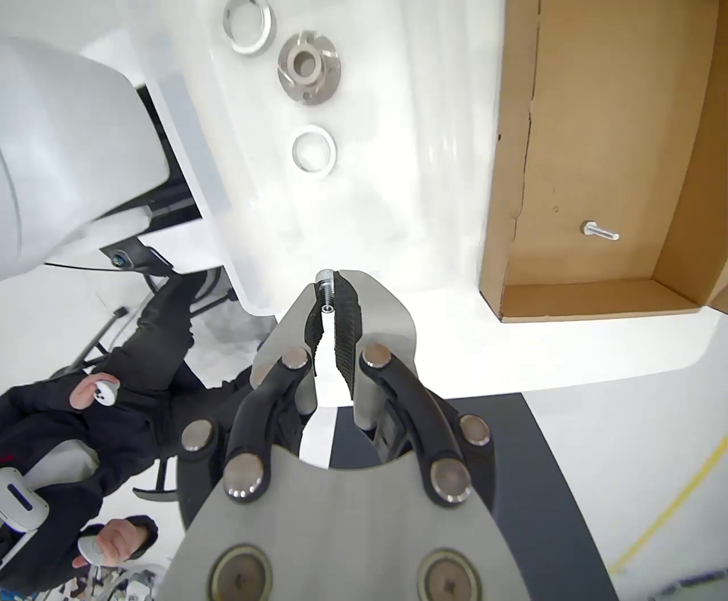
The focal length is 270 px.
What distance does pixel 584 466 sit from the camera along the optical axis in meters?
1.668

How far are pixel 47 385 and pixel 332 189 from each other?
3.241ft

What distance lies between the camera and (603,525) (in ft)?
6.402

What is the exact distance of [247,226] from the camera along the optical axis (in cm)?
31.4

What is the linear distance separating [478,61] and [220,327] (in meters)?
1.414

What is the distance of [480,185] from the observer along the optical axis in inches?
10.53

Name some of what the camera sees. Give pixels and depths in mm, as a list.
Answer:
- small silver bolt [324, 278]: 129 mm
- flanged hub [308, 66]: 220 mm

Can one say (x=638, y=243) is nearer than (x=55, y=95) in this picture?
No

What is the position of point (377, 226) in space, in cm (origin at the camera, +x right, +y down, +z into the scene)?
(2.9, -6.7, 30.1)

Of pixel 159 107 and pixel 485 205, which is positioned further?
pixel 485 205

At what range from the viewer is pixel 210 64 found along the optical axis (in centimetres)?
24.2

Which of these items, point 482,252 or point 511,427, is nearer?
point 482,252

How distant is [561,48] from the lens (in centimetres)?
20.8

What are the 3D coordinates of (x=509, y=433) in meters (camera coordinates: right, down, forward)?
(0.555, 0.501, 0.903)

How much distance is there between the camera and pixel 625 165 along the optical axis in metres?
0.241

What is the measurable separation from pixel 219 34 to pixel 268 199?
14.6 centimetres

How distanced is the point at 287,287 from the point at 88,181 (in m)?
0.223

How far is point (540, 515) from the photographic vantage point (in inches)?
26.93
